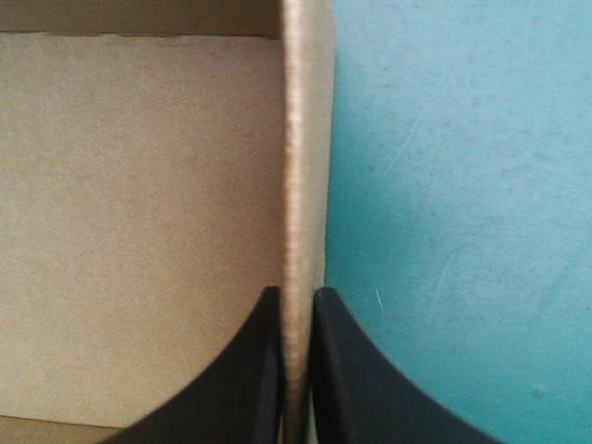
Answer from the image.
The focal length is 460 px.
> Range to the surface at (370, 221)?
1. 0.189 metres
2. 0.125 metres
1
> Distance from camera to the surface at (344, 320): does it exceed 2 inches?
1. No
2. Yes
2
